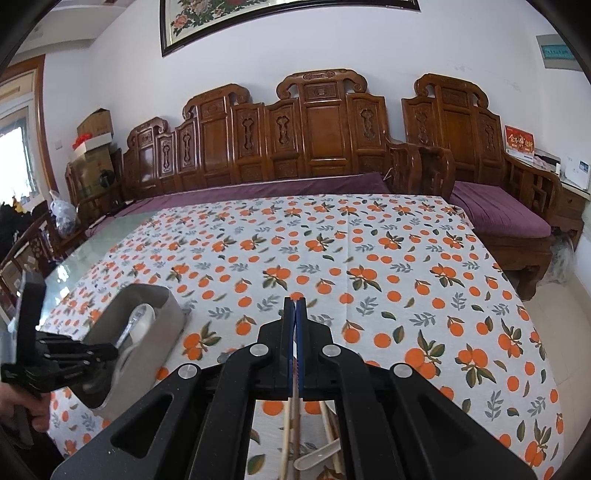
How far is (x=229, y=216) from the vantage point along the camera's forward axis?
0.613 meters

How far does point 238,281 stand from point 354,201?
385 millimetres

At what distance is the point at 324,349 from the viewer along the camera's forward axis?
7.8 cm

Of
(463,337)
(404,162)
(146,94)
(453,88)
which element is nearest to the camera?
(463,337)

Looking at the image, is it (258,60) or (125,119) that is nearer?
(258,60)

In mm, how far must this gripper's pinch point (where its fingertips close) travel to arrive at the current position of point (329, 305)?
179

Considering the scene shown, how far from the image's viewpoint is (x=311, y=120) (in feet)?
3.738

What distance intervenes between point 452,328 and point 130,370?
385mm

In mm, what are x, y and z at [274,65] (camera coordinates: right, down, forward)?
(-120, -1115, 1049)

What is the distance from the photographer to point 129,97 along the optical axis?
4.160 feet

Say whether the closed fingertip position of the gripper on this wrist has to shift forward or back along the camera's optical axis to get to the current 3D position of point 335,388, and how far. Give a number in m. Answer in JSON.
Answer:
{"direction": "back", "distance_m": 0.065}

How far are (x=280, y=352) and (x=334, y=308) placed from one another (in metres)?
0.223

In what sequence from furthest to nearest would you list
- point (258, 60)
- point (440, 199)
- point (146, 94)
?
point (146, 94), point (258, 60), point (440, 199)

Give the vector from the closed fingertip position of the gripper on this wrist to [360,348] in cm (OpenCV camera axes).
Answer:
(7.4, 7.6, 10.5)

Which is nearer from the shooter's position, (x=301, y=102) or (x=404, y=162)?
(x=404, y=162)

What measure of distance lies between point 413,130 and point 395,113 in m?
0.146

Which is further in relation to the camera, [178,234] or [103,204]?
[103,204]

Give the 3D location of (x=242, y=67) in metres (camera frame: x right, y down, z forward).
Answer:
(-0.330, -1.160, 1.077)

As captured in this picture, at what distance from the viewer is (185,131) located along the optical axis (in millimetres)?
1321

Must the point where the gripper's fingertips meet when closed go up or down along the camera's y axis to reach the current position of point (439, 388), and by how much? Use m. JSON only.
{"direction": "down", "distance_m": 0.108}

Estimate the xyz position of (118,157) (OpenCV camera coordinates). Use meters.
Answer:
(-1.670, -0.873, 1.541)

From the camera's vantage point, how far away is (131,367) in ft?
0.583

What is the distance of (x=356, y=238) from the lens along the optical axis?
0.432 m

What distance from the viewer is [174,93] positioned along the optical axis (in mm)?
1223

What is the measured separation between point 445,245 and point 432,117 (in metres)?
1.059

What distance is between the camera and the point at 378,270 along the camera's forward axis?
343 millimetres

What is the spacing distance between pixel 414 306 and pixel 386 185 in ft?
2.869
